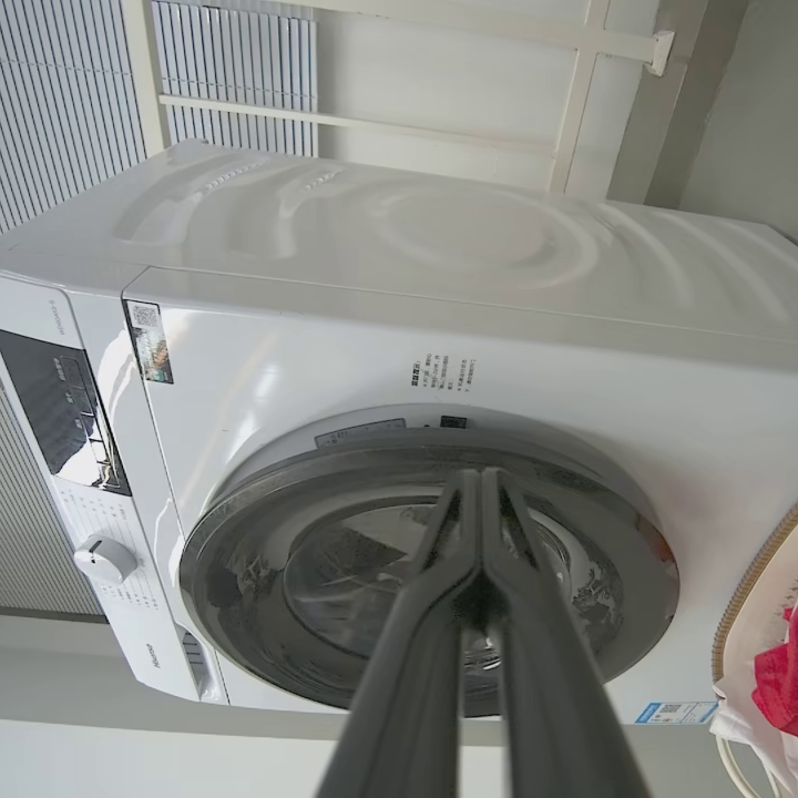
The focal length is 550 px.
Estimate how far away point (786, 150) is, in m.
0.74
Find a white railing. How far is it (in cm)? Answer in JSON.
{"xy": [584, 37], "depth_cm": 102.1}
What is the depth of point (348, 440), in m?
0.41
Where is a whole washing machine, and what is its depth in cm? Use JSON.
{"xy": [294, 334], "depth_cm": 39.0}
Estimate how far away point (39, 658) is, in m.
1.89
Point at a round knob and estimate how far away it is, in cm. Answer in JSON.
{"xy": [106, 563], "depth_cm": 51.9}
